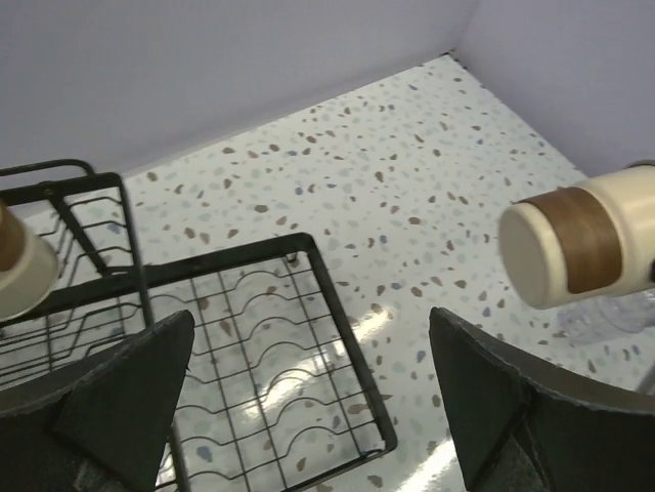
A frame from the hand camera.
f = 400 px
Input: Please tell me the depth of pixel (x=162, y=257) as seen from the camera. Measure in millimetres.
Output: 552 millimetres
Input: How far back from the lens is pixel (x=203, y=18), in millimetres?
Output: 505 millimetres
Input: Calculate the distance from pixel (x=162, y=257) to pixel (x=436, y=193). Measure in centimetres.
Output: 46.2 centimetres
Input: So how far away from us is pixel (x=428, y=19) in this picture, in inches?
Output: 31.6 inches
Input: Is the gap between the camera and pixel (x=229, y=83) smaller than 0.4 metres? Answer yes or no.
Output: No
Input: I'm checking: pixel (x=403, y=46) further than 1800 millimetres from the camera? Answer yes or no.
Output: No
